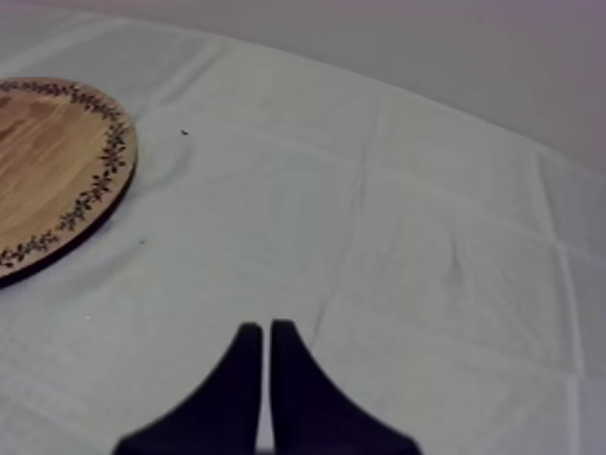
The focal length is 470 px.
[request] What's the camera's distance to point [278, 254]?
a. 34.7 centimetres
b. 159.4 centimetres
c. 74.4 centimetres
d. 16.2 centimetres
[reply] a
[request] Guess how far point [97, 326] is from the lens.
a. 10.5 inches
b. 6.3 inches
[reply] a
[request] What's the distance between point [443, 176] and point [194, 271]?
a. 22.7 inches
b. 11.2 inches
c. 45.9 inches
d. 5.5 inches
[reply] b
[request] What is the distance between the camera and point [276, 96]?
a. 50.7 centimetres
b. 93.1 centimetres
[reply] a
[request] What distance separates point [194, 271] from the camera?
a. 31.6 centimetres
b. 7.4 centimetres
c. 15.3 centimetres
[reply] a
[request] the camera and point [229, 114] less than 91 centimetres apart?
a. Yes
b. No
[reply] a
